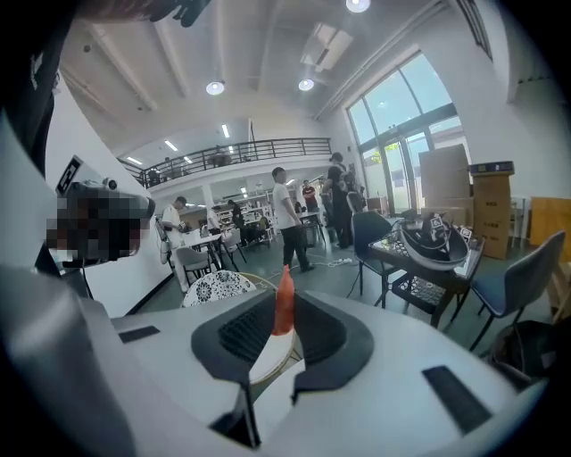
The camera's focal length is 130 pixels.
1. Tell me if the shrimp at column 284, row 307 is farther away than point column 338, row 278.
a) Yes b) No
b
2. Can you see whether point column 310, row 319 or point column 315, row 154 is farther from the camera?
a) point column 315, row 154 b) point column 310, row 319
a
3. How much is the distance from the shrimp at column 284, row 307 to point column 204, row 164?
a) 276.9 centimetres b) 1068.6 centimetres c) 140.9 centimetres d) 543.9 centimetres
d
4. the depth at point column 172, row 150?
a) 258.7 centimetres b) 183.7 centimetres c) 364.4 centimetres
c
